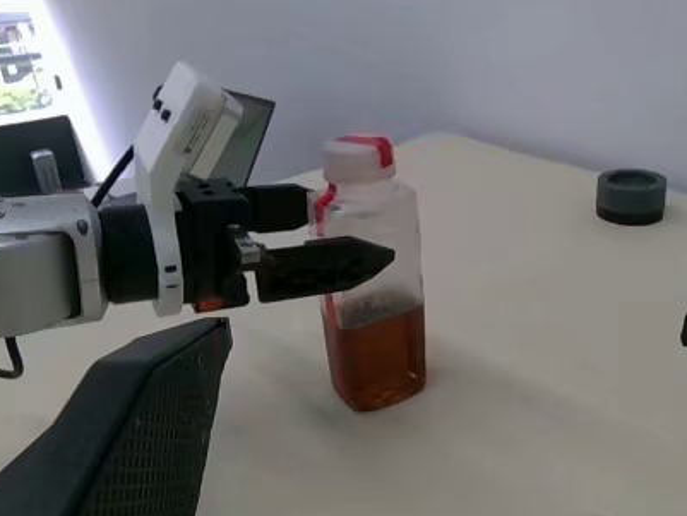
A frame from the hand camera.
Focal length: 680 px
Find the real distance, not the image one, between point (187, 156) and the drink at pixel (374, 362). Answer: ~0.16 m.
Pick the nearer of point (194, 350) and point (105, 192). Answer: Point (194, 350).
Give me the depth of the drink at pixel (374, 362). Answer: ~0.38 m.
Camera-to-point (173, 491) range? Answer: ~0.08 m.
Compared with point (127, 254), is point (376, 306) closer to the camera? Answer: No.
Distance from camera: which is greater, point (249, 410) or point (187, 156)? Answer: Point (249, 410).
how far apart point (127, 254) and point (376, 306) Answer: ~0.13 m.
